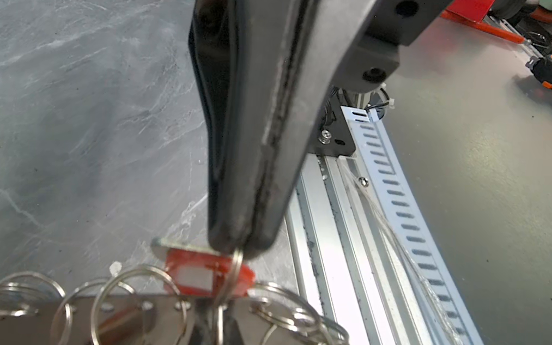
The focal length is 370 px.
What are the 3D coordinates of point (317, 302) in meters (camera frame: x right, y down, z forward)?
(0.025, 0.081, 0.269)

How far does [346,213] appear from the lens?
32.4cm

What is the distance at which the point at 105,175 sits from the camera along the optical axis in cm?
25.1

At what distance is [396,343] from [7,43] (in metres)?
0.377

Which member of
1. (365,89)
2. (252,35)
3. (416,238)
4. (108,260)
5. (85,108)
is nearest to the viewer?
(252,35)

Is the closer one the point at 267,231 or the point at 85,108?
the point at 267,231

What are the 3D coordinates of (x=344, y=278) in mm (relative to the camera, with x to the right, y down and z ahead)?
(46, 70, 288)

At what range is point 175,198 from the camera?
264 mm

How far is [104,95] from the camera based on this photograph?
292 mm

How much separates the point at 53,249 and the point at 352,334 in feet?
0.649

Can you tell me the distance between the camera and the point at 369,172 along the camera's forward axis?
1.200ft

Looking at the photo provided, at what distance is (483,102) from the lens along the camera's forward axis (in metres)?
0.540

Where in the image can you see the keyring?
(16,327)

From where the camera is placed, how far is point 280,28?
0.070 metres

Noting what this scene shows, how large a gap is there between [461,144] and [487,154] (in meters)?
0.033

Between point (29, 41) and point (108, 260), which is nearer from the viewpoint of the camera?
point (108, 260)

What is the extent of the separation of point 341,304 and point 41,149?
0.236 meters

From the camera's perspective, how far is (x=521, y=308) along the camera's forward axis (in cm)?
33.8
